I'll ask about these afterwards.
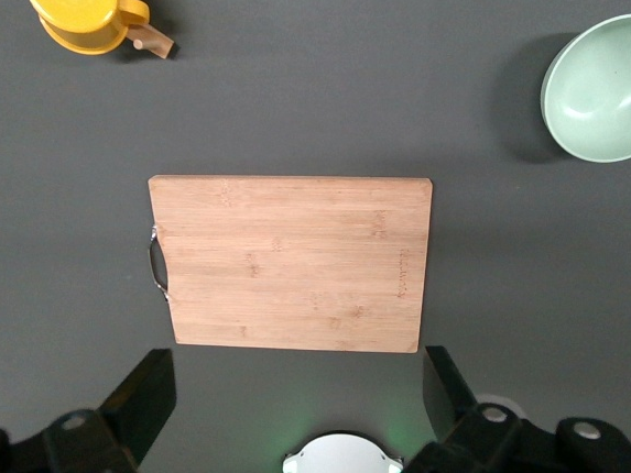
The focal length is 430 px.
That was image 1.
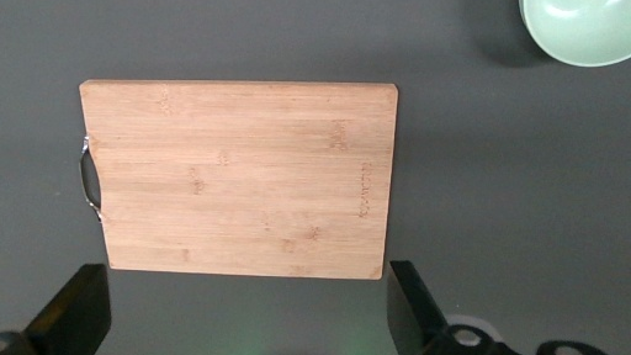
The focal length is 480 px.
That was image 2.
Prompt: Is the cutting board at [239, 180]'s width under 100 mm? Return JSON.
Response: {"answer": false}

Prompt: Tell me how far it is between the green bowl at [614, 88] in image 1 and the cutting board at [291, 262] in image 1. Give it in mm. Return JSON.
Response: {"answer_mm": 398}

